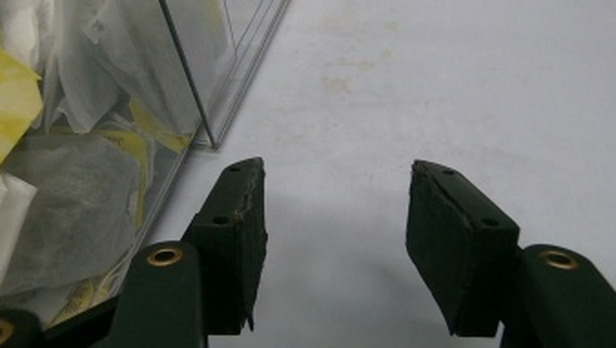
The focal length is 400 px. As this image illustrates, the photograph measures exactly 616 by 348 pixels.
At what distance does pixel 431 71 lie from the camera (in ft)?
0.555

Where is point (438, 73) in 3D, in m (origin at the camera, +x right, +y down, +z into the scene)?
(0.055, -0.043, 0.169)

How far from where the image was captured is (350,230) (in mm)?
127

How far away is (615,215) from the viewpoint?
0.124 meters

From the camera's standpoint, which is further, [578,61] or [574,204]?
[578,61]

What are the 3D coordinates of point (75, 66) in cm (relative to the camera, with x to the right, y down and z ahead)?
(-5.4, -2.5, 9.1)

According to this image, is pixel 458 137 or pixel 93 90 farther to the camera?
pixel 458 137

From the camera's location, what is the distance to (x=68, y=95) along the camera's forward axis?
9.0cm

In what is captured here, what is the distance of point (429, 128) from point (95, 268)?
0.395 ft

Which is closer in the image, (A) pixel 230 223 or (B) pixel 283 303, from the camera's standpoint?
(A) pixel 230 223

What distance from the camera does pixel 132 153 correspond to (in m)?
0.113

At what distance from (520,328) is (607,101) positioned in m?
0.132

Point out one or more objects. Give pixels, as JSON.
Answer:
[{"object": "clear plastic box", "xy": [194, 68]}]

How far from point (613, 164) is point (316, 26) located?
13.6cm

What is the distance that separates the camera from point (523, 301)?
2.54 inches

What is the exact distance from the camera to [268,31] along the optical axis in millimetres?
193

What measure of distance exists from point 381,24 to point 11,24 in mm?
152

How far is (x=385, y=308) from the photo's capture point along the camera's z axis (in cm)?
11.1
